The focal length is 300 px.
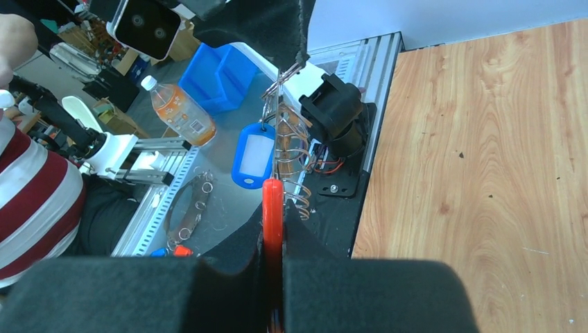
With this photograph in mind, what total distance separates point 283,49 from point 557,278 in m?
0.373

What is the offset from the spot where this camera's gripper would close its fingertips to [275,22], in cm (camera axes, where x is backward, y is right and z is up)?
(-1.5, -0.3, 9.8)

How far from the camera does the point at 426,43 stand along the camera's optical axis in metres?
0.652

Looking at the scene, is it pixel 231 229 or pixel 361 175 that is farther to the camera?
pixel 231 229

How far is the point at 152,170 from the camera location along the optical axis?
80.1 cm

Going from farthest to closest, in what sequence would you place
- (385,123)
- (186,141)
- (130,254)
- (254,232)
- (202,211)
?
(186,141) > (130,254) > (202,211) > (385,123) > (254,232)

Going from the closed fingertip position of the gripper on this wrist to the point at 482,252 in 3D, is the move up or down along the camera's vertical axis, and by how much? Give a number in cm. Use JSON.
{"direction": "down", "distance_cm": 8.6}

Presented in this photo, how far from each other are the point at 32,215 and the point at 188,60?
3.163 metres

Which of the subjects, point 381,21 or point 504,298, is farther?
point 381,21

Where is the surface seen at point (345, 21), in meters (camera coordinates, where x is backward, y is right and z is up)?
(-0.688, 0.126, 0.331)

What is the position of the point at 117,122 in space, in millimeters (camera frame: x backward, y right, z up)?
(-2473, -1449, 353)

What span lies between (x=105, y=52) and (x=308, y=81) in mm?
4489

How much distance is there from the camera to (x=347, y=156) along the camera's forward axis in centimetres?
51.3

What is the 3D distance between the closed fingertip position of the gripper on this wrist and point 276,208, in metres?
0.055

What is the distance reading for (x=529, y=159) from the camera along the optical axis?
1.276 feet

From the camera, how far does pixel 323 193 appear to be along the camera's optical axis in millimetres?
508

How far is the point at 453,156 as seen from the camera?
0.441 metres

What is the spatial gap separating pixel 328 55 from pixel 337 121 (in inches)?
14.74

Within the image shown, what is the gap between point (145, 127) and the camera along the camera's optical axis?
10.161ft

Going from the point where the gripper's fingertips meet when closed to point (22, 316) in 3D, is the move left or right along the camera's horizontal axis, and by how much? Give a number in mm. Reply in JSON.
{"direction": "left", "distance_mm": 21}

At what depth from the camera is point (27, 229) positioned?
750 millimetres

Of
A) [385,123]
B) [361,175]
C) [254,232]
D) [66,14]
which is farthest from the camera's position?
[66,14]

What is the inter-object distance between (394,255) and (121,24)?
1.301 feet

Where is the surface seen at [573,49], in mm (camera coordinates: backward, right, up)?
(-442, 420, 172)

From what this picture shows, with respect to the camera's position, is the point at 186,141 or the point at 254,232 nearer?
the point at 254,232

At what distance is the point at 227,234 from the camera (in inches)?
22.48

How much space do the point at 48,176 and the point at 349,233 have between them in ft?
2.707
